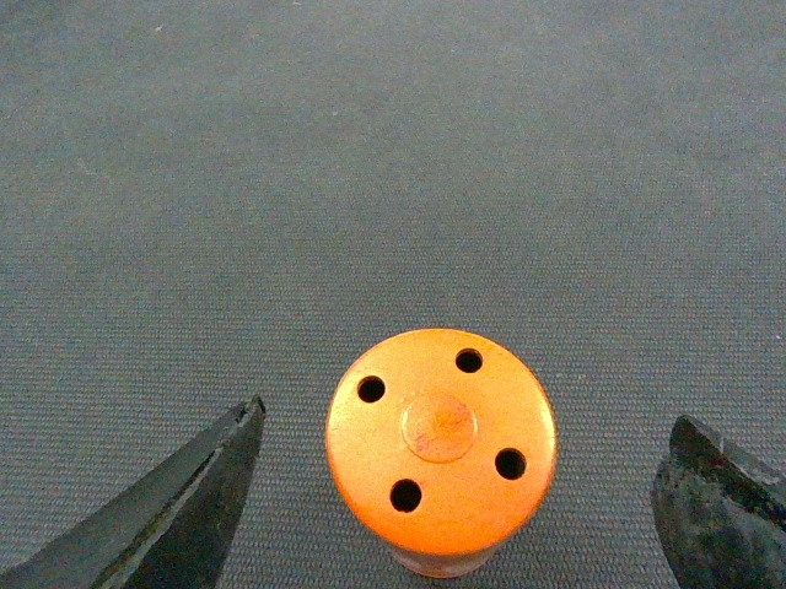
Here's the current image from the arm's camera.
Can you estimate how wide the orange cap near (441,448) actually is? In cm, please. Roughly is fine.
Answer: 4 cm
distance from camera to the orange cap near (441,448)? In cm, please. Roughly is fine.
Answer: 9 cm
